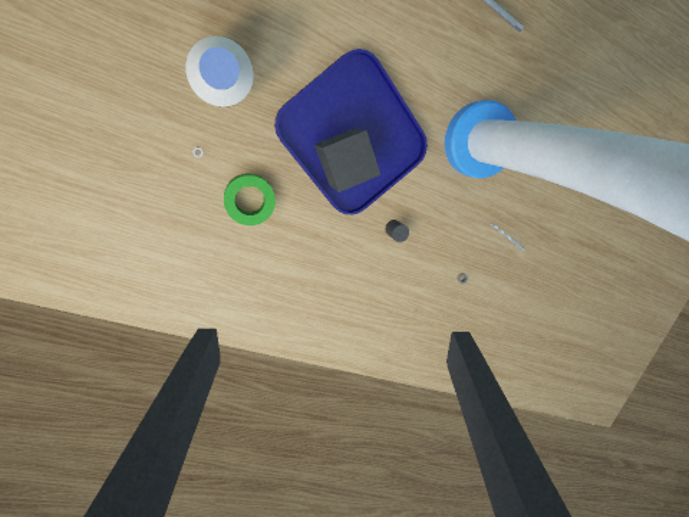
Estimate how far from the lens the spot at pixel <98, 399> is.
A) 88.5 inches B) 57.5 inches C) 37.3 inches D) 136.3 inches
B)
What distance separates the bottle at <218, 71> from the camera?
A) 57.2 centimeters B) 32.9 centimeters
B)
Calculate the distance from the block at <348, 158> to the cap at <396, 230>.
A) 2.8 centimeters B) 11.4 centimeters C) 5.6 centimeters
B)
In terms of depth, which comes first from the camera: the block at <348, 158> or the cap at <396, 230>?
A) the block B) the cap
A)
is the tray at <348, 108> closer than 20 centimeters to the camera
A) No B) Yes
A)
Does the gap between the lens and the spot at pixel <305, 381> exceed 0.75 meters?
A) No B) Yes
B)
